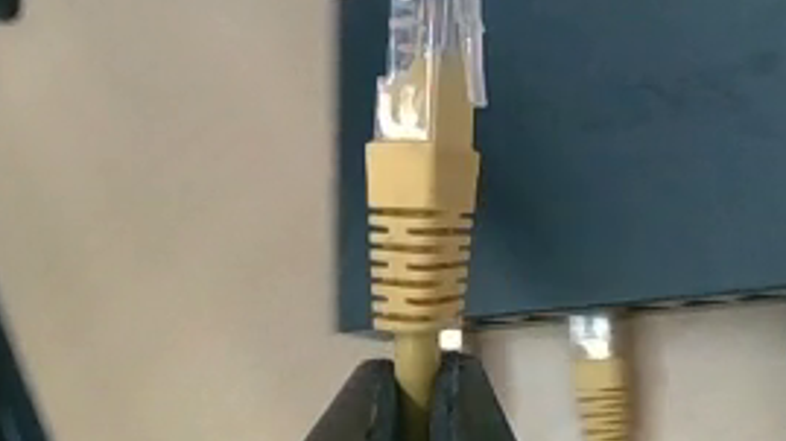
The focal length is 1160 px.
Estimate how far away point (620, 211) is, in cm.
28.0
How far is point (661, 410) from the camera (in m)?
0.29
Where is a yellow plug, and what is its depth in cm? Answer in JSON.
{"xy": [422, 165], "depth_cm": 13.0}
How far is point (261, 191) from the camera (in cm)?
37.1
